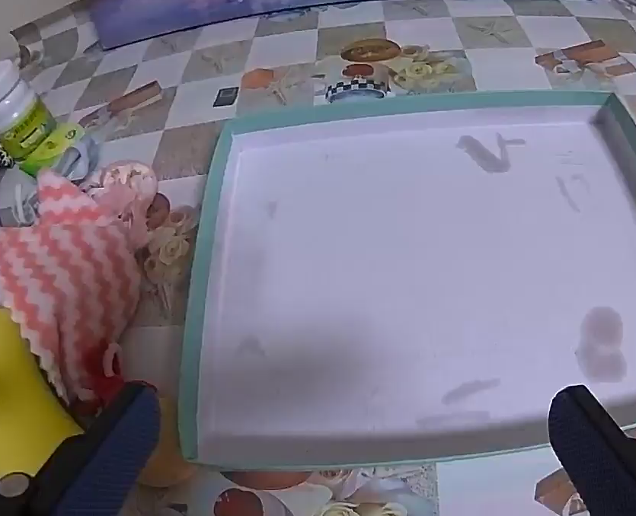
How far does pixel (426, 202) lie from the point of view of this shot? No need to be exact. ~29 cm
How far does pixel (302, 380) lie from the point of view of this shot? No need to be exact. ~24 cm
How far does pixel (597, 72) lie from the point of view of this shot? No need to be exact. ~34 cm
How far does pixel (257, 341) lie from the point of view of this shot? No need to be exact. ~26 cm
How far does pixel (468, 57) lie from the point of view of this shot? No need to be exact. ~37 cm
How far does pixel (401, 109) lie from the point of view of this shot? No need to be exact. ~31 cm
